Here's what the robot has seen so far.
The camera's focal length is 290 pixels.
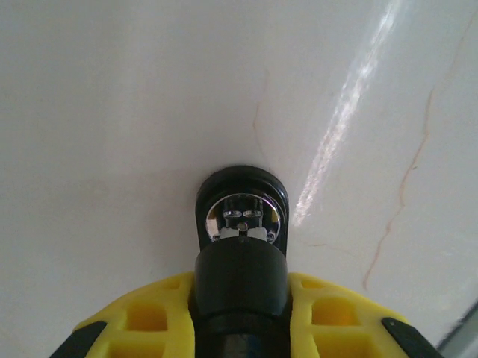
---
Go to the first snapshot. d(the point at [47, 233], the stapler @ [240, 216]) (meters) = 0.082
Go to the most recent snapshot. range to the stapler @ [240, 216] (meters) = 0.113
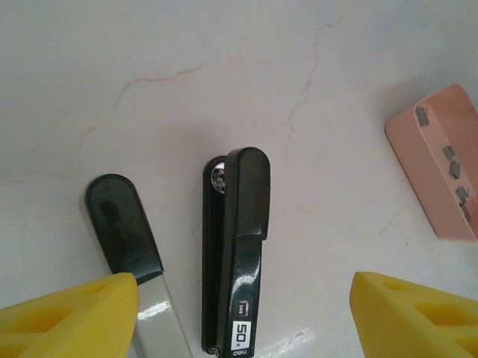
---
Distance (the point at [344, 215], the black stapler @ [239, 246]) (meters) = 0.155
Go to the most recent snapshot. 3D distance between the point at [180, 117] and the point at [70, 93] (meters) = 0.083
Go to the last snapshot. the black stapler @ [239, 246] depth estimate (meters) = 0.191
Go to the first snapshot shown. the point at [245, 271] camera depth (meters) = 0.070
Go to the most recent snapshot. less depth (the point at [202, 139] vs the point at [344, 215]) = point at [202, 139]
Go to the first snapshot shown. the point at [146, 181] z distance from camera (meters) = 0.115
